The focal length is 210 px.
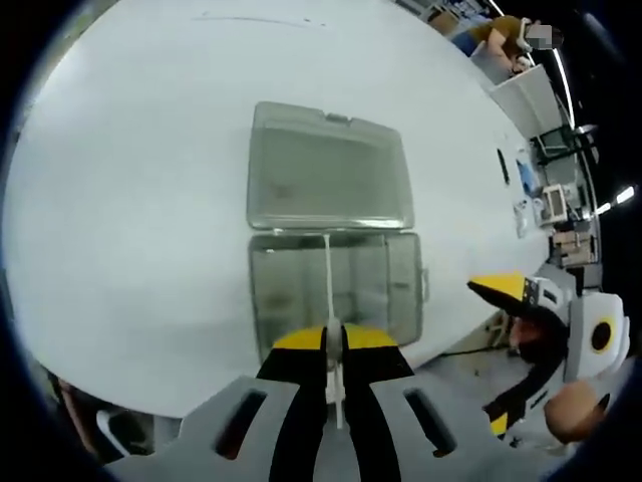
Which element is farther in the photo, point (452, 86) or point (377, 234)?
point (452, 86)

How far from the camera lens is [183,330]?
0.480 feet

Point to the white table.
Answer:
(129, 202)

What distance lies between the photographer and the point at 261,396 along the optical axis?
0.052 meters

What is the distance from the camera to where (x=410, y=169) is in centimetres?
28.0

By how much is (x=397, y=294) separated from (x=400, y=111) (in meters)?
0.276

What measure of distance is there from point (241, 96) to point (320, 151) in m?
0.120

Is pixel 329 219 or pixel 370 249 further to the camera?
pixel 370 249

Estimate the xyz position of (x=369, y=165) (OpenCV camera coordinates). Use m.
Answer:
(0.041, -0.072, 0.216)

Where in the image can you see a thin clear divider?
[330, 280]

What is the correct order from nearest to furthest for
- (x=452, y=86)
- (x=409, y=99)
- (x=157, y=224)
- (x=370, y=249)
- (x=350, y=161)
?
(x=157, y=224) < (x=350, y=161) < (x=370, y=249) < (x=409, y=99) < (x=452, y=86)

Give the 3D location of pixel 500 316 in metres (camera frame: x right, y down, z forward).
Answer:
(2.124, 1.050, 1.878)

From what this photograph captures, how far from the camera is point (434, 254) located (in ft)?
0.921

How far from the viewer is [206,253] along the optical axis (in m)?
0.166

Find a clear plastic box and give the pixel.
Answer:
(301, 300)

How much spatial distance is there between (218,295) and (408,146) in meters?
0.311

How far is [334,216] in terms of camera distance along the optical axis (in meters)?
0.190

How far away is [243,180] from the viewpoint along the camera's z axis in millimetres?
187

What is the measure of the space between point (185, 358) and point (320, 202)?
0.203 metres

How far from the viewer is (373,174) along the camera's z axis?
0.216m
